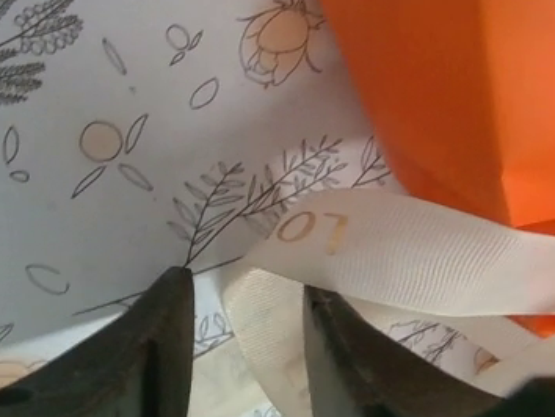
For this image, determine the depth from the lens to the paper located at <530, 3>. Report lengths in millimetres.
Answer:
90
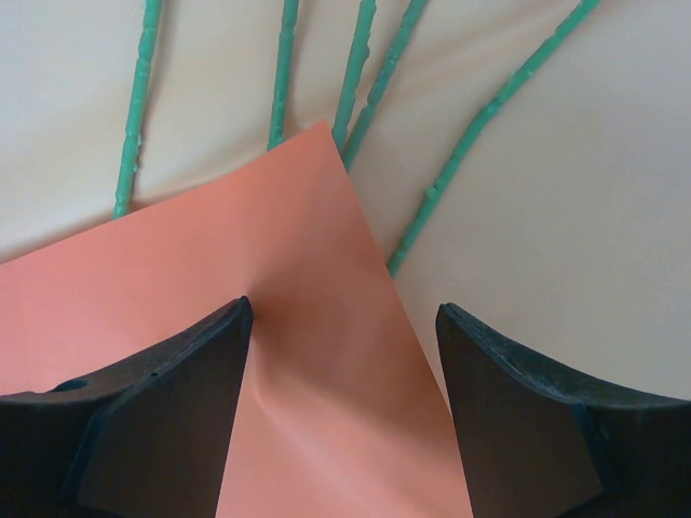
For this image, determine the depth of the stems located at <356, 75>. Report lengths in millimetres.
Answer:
145
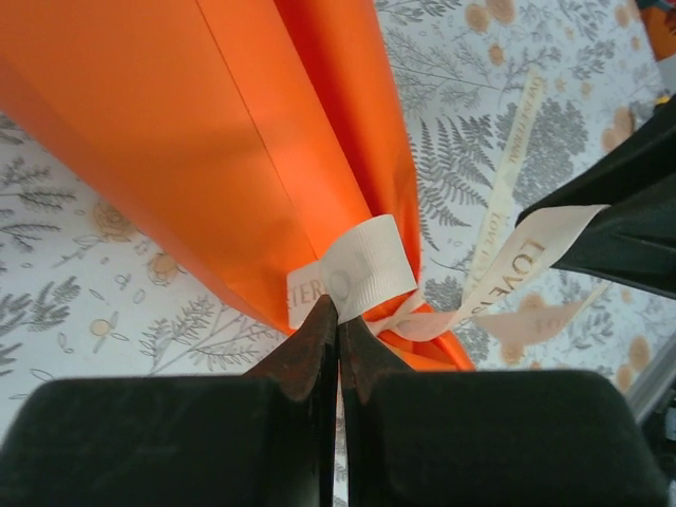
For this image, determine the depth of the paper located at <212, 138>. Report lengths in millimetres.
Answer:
175
